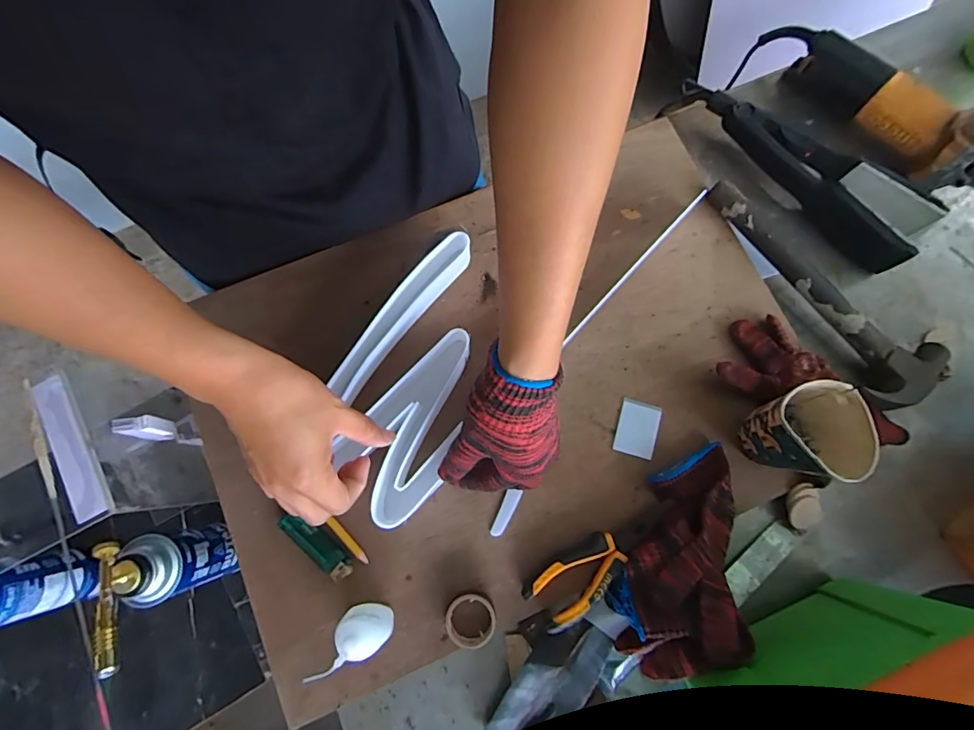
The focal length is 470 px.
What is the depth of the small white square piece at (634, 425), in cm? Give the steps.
Edges: (643, 402), (630, 456)
True size ≈ 5.5 cm
Apparent size = sqrt((643 - 630)^2 + (456 - 402)^2) = 56 px
Distance = focal length * true size / apparent size = 470 * 5.5 / 56 = 46.2 cm
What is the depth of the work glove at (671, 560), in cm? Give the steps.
Edges: (659, 471), (689, 678)
True size ≈ 18.5 cm
Apparent size = sqrt((689 - 659)^2 + (678 - 471)^2) = 209 px
Distance = focal length * true size / apparent size = 470 * 18.5 / 209 = 41.6 cm
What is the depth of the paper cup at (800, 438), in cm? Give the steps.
Edges: (737, 431), (878, 431)
True size ≈ 12.6 cm
Apparent size = 878 - 737 = 141 px
Distance = focal length * true size / apparent size = 470 * 12.6 / 141 = 42.0 cm
